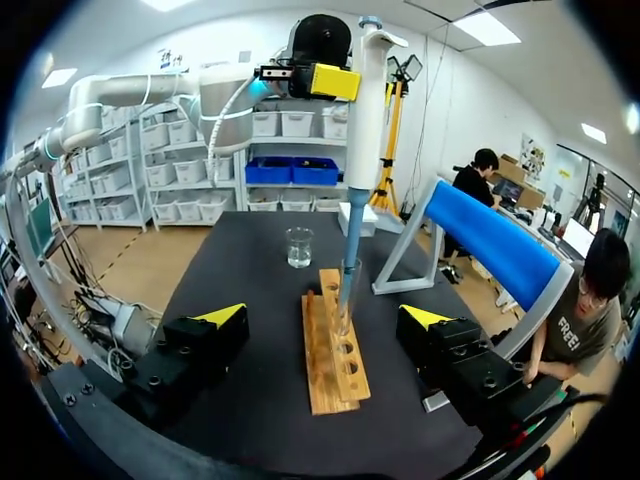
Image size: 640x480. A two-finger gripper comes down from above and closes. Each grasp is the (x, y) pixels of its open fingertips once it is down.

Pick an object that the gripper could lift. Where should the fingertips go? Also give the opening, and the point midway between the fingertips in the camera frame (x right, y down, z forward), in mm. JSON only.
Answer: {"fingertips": [[282, 244], [316, 245]], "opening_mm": 84, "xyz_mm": [-60, 26, 512]}

